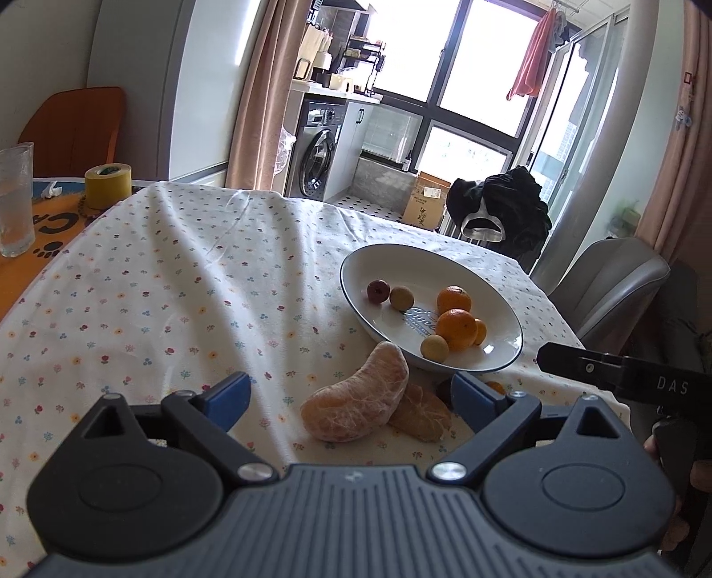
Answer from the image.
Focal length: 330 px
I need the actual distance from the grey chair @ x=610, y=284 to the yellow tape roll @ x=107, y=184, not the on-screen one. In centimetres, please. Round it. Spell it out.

one hundred forty-three centimetres

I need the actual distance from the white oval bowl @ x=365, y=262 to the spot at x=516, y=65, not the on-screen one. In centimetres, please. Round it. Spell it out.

two hundred eighty centimetres

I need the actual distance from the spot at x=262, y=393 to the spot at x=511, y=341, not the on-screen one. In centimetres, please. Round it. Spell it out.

twenty-five centimetres

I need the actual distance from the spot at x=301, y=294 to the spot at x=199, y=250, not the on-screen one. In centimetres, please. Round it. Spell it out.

thirteen centimetres

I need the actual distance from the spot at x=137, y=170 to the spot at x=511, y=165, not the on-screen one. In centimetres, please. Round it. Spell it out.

two hundred sixty-eight centimetres

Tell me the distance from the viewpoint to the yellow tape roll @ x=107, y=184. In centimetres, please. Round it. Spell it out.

thirty-seven centimetres

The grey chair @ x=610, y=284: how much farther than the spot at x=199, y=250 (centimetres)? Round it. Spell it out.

sixty centimetres

